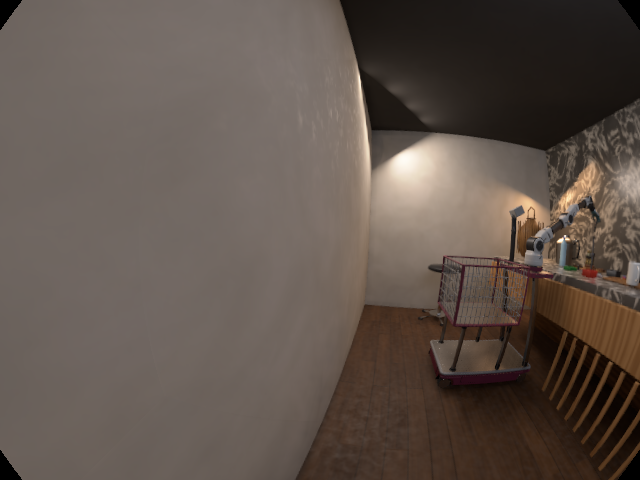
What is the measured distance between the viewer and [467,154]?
2.657 meters

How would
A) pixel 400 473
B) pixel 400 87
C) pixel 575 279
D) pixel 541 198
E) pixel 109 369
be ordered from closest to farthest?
pixel 109 369 → pixel 400 473 → pixel 575 279 → pixel 400 87 → pixel 541 198

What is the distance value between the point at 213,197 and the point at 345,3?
5.239 ft

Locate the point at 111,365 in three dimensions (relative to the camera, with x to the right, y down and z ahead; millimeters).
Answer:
(-190, 114, 125)

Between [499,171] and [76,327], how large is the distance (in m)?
3.846

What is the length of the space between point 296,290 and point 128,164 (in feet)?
1.599

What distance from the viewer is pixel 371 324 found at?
245.9 cm

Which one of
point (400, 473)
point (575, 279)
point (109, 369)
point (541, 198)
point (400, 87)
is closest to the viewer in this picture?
point (109, 369)

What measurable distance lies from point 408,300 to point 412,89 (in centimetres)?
264.8

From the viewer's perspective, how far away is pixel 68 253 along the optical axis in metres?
0.099

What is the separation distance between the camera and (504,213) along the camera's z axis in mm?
2540

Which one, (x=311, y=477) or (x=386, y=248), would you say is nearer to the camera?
(x=311, y=477)

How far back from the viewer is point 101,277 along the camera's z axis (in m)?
0.130

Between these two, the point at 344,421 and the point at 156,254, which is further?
the point at 344,421

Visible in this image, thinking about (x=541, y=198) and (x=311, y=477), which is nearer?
(x=311, y=477)

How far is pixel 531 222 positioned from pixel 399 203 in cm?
176.6

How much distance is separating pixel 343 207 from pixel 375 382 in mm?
1236

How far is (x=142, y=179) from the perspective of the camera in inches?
6.59

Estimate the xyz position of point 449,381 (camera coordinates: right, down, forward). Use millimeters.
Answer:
(897, 980, 1209)

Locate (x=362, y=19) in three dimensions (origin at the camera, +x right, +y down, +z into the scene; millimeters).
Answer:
(288, -1496, 1034)

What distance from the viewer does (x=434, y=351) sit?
151.6 cm

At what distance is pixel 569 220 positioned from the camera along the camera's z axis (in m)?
0.981

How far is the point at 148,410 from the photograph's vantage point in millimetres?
151
